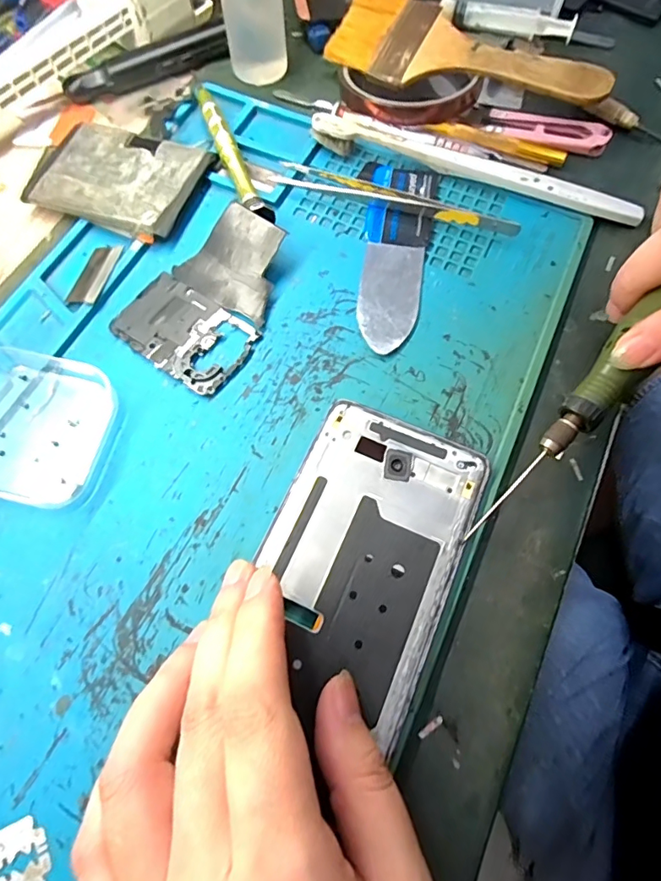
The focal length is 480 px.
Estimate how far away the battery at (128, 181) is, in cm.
26.4
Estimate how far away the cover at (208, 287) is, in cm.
23.4
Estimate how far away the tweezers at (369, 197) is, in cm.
25.9
